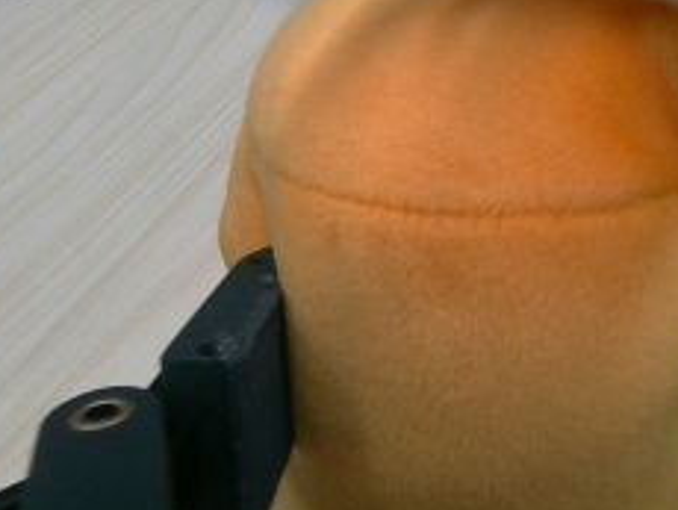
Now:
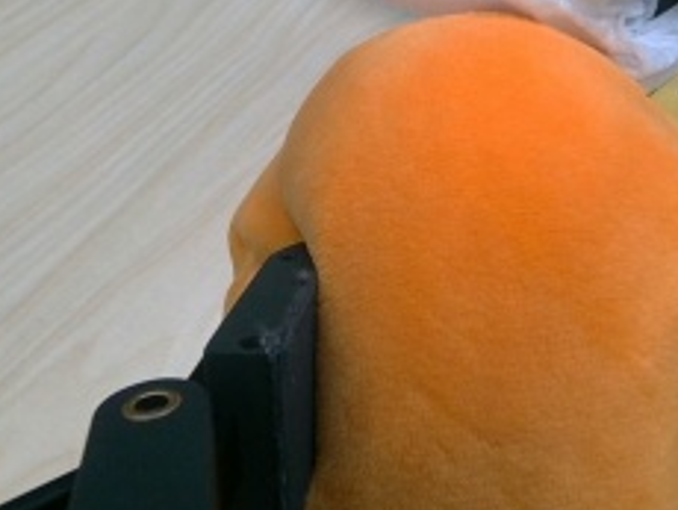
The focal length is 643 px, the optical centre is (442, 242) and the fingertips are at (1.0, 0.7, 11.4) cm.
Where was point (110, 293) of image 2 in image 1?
[116, 340]
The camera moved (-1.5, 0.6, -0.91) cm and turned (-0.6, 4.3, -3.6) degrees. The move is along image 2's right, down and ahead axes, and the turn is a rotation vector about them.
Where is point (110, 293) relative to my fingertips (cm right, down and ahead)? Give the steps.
Same point in image 1: (116, 340)
Lens distortion: small
Corrected for the turn = (116, 340) rotated by (0.6, -4.3, 3.6) degrees = (48, 314)
Shift in x = 48 - 110 = -62 px
Pixels from centre = 48 - 442 = -394 px
Depth = (focal length × move right - pixels from centre × move ahead) / shift = (643 × (-1.5) - (-394) × (-0.91)) / (-62) = (-964.5 - 358.54) / (-62) = -1323.04 / (-62) = 21.3 cm
Right of the camera = (x - centre x) × depth / focal length = (110 - 442) × 21.3 / 643 = -11.0 cm
Down from the camera = (y - centre y) × depth / focal length = (293 - 242) × 21.3 / 643 = 1.7 cm
Offset = (right, down, depth) - fingertips = (-11.0, 1.7, 21.3) - (1.0, 0.7, 11.4) = (-12.0, 1.0, 9.9) cm
Would the fingertips close on that exact spot? no
